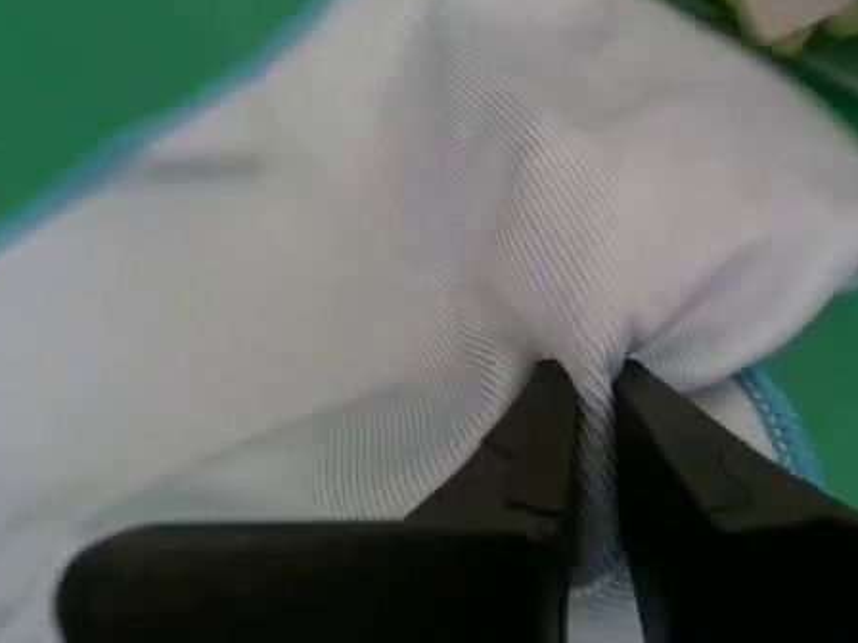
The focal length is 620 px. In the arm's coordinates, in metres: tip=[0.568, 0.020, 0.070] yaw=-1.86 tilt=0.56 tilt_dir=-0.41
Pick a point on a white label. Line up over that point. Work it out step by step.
White label: pixel (780, 0)
Spot straight below the gripper: (546, 411)
Offset right in the image ≈ 0.058 m
Offset up in the image ≈ 0.104 m
Image right, in the arm's axes = (cos(yaw), sin(yaw)) = (cos(-1.86), sin(-1.86)) = (-0.285, -0.958)
Image up, in the arm's axes = (-sin(yaw), cos(yaw)) = (0.958, -0.285)
Move = offset right × image right + offset up × image up = 0.058 × (-0.285, -0.958) + 0.104 × (0.958, -0.285) = (0.083, -0.085) m
Goal = tip + move = (0.568, 0.020) + (0.083, -0.085) = (0.651, -0.065) m
Length of the move = √(0.083² + (-0.085)²) = 0.119 m
Lined up before moving (within 0.02 m)? 0.119 ≥ 0.02, so no
